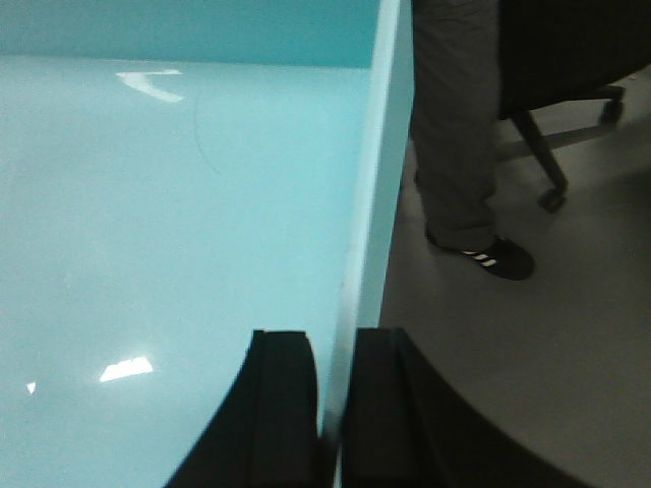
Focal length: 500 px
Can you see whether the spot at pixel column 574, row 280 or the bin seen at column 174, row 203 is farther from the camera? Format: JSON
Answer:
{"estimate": "spot at pixel column 574, row 280"}
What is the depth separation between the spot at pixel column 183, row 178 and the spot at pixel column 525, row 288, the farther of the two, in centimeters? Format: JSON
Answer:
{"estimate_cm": 105.4}
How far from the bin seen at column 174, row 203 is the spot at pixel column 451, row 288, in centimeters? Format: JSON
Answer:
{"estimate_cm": 115.8}
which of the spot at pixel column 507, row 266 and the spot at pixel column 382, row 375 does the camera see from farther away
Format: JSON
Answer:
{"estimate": "spot at pixel column 507, row 266"}
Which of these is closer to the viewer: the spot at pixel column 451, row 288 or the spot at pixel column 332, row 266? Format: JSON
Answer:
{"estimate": "spot at pixel column 332, row 266"}
